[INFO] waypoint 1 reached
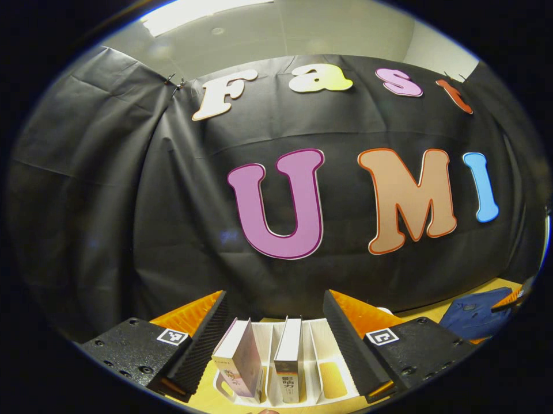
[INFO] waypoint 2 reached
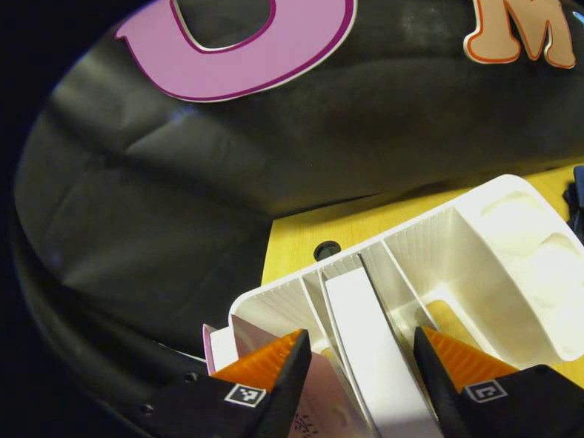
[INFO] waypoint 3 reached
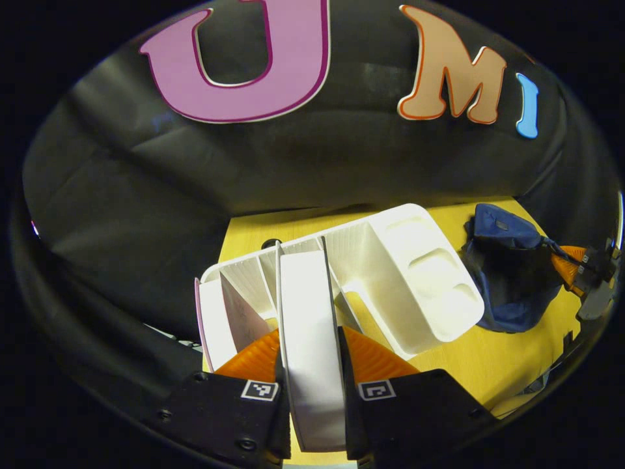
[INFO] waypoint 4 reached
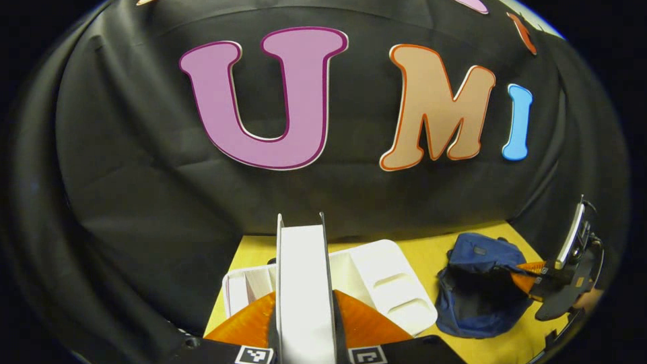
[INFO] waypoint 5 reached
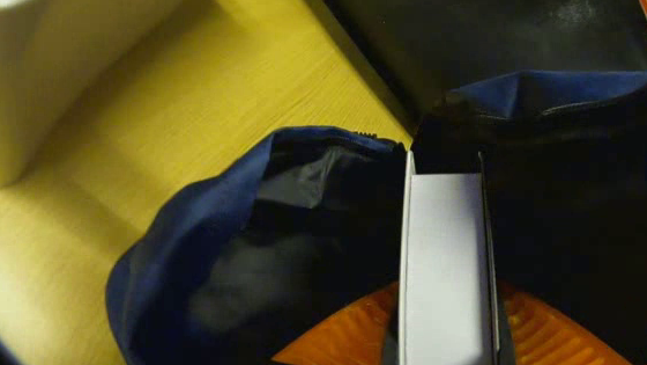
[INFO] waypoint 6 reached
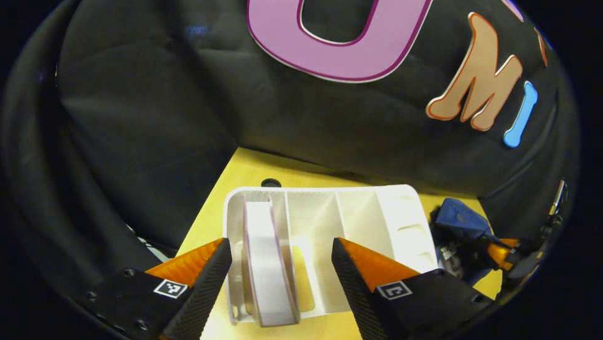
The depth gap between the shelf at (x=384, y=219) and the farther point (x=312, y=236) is 95 mm.
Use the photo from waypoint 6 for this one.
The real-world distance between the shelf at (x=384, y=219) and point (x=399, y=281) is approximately 246 mm.
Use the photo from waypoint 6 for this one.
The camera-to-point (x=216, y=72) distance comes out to 325 mm.
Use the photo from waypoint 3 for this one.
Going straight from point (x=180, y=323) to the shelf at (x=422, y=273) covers 651 mm.
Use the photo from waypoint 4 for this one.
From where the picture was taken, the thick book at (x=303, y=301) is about 106 mm away.
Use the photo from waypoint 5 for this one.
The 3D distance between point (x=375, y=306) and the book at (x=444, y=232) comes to 41 mm.
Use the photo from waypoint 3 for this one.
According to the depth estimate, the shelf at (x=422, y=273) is 244 mm from the camera.
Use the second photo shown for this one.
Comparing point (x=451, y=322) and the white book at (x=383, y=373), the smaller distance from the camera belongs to the white book at (x=383, y=373).
